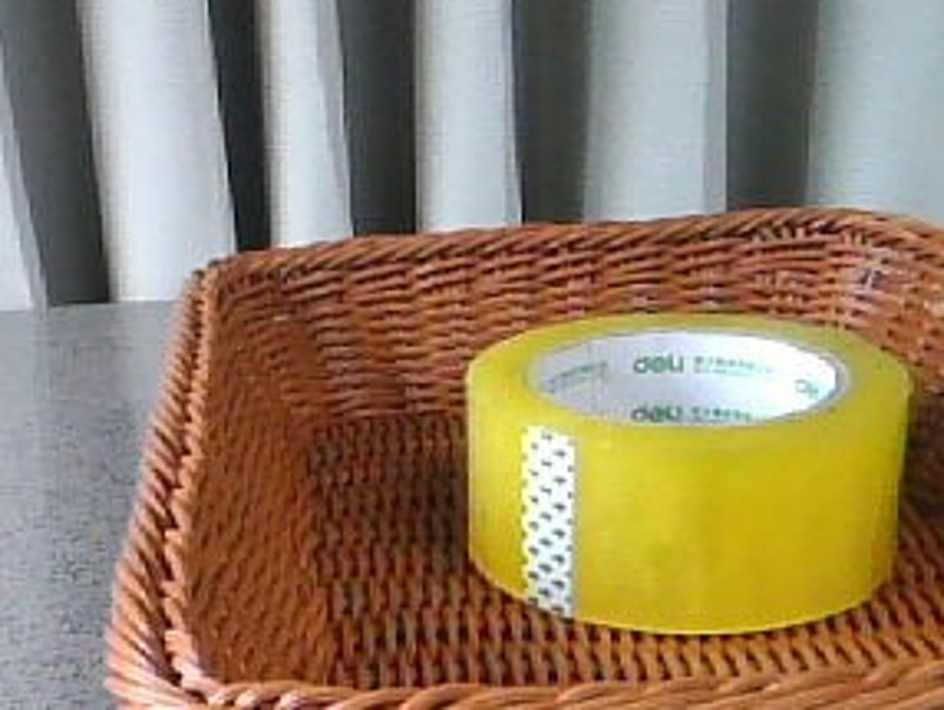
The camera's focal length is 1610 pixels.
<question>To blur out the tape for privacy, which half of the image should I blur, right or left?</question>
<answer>right</answer>
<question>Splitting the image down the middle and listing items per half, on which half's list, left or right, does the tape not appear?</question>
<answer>left</answer>
